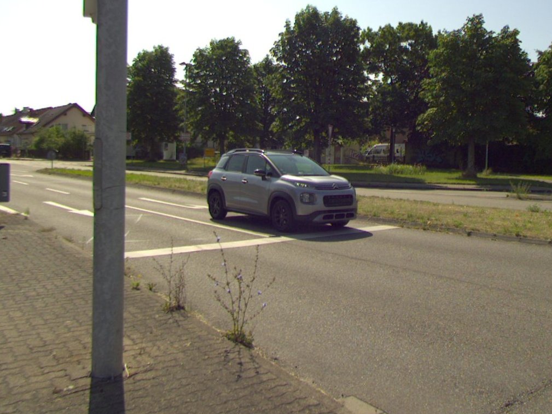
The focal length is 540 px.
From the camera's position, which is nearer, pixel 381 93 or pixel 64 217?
pixel 64 217

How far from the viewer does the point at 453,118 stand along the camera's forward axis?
3323cm

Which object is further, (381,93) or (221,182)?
(381,93)

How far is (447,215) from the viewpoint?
12159 mm

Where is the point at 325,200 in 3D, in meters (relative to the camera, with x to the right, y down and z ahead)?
(0.98, -0.13, 10.72)

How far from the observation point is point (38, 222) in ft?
37.9

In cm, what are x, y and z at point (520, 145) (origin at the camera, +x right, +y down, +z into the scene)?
(2290, -551, 4926)

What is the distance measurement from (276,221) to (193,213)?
12.3 ft

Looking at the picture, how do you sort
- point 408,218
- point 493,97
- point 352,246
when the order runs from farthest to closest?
point 493,97 → point 408,218 → point 352,246

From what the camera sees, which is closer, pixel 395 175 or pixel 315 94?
pixel 395 175

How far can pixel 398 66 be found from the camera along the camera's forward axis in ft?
177

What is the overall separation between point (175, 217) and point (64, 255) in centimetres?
542

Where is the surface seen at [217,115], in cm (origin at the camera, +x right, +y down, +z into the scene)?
(-475, -723, 4437)

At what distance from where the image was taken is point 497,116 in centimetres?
3086

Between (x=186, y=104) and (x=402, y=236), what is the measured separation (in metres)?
37.7

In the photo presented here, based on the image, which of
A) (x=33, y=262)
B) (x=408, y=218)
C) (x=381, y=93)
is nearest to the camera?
(x=33, y=262)

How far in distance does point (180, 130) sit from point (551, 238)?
47.6 metres

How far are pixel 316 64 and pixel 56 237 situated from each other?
98.3ft

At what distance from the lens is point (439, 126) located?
113 ft

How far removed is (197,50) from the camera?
4575 cm

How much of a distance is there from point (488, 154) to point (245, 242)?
45.5 m

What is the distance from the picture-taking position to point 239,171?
1232 cm

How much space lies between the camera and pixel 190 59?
4607 cm
